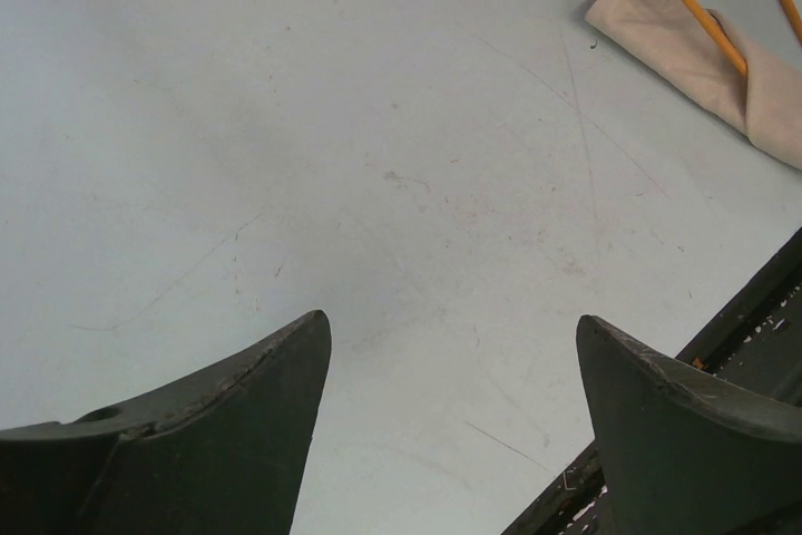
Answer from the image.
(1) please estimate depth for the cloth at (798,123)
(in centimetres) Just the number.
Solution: 41.7
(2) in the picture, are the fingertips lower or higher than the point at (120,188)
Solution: lower
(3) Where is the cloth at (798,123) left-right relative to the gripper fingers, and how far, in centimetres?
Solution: 30.5 to the right
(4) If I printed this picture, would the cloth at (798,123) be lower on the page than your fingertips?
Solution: no
